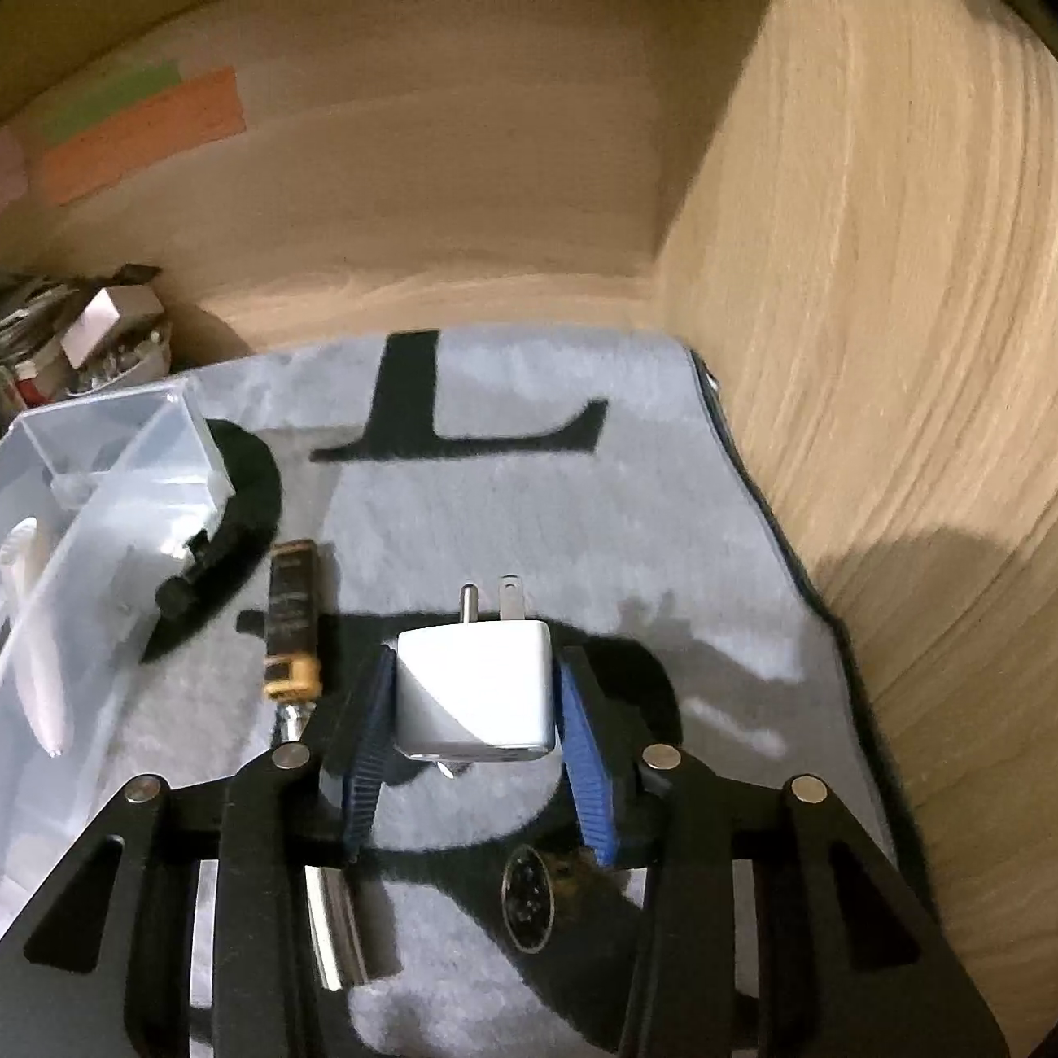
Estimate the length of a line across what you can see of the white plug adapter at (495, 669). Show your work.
Actual span ≈ 3.5 cm
Edge pixels: (396, 673), (551, 667)
Span in the image = √((551 − 396)² + (673 − 667)²) = 155 px
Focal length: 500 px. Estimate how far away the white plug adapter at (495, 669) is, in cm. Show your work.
Distance from the camera = focal length × actual span ÷ span in the image = 500 × 3.5 ÷ 155 = 11.3 cm
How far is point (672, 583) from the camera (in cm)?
20.9
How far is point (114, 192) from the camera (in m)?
0.271
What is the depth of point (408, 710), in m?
0.109
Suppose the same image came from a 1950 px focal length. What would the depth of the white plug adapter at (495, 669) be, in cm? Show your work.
Distance from the camera = focal length × actual span ÷ span in the image = 1950 × 3.5 ÷ 155 = 44.0 cm
